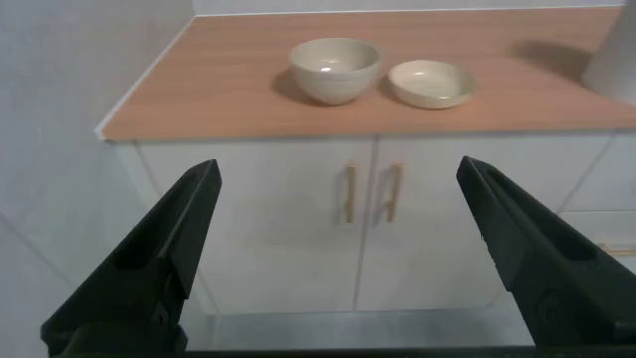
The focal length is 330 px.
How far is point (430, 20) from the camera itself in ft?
2.67

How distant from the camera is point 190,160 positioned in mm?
476

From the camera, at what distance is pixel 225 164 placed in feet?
1.58

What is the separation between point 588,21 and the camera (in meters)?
0.82

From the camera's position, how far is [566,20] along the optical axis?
820 mm
